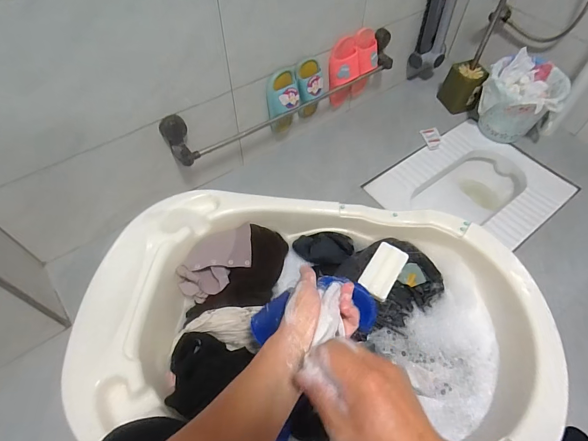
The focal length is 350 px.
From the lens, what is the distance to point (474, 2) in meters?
1.310

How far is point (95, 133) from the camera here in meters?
0.801

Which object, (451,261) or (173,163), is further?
(173,163)

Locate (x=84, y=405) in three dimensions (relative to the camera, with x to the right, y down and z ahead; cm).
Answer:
(-32.5, 28.8, 56.7)

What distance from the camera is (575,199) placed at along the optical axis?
106.0cm

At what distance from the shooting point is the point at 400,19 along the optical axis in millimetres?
1253

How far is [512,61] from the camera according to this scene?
1128mm

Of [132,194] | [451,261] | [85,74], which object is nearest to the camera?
[85,74]

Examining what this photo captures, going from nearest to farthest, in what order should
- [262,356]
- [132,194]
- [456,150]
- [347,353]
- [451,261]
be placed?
[347,353] < [262,356] < [451,261] < [132,194] < [456,150]

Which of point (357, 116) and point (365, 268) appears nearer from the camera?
point (365, 268)

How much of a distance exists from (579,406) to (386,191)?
0.695m

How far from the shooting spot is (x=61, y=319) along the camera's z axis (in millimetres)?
833

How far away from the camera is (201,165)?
1.043 meters

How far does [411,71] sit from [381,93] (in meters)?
0.173

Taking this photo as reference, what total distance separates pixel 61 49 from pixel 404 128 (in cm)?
99.7

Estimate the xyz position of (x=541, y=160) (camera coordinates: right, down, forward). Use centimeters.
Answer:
(84.4, -20.6, 117.1)

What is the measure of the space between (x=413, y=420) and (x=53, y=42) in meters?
0.780

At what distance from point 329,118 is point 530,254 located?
75.0 cm

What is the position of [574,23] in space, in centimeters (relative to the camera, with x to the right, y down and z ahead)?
(87.2, -61.0, 106.0)

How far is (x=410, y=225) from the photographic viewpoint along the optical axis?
0.780 m

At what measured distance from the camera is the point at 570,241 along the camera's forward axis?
979mm

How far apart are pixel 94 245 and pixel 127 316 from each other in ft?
1.420
